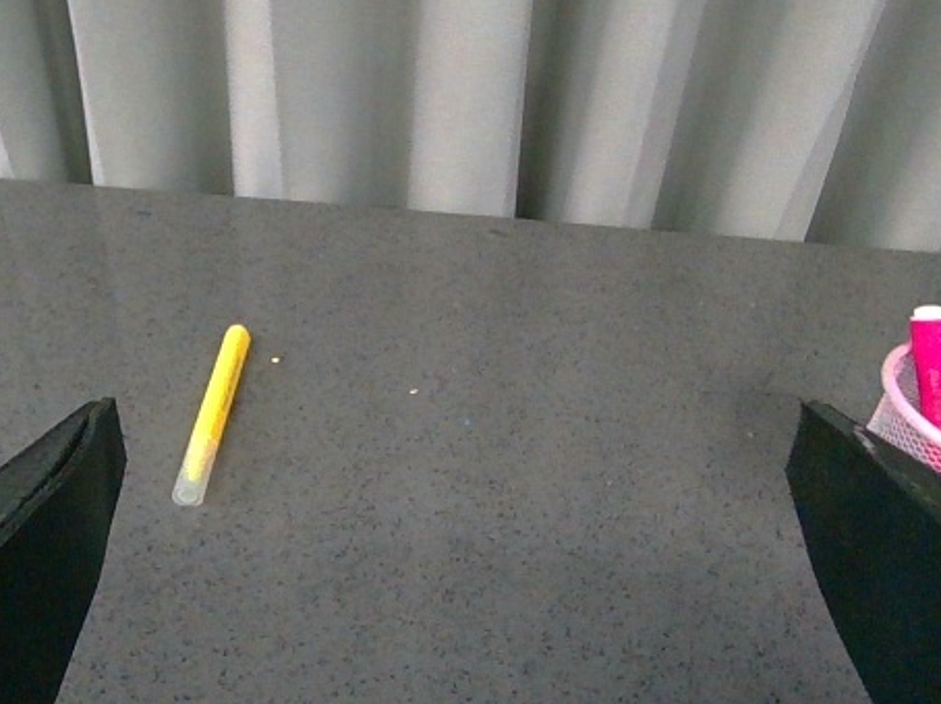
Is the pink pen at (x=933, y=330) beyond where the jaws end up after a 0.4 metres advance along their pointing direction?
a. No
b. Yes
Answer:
a
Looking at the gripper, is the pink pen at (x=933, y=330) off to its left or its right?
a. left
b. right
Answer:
b
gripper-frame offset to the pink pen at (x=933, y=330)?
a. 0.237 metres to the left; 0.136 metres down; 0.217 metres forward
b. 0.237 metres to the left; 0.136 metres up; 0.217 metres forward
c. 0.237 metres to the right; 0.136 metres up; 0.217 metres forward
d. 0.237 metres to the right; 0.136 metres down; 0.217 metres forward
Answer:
d
